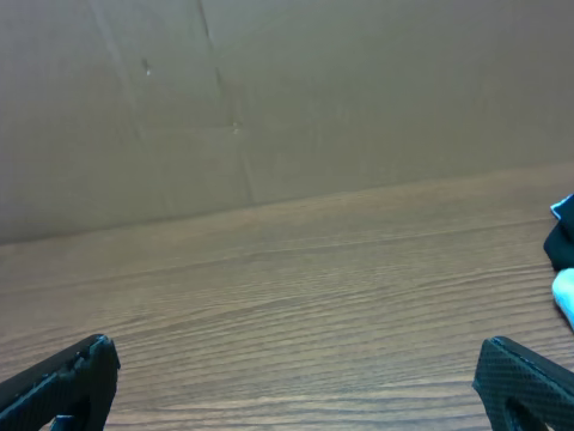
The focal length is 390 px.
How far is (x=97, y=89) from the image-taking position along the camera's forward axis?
1.879 feet

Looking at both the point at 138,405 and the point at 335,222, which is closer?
the point at 138,405

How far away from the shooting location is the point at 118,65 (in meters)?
0.555

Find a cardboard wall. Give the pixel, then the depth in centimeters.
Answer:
(275, 97), 56.4 centimeters

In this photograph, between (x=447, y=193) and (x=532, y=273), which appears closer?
(x=532, y=273)

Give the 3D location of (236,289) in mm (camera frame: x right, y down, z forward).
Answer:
(-58, 84, 446)

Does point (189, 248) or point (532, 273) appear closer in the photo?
point (532, 273)

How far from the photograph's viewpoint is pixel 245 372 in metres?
0.333

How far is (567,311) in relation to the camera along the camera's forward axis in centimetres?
30.2

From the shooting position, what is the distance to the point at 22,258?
642mm

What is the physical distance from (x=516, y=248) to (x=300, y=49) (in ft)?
1.209

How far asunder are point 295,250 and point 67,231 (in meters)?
0.448

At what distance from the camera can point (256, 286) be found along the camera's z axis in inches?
17.41

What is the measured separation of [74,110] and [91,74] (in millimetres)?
65

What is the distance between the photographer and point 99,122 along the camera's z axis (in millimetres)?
598

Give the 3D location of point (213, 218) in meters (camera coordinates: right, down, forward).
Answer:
(-0.119, 0.005, 0.636)

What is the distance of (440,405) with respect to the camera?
0.887 ft
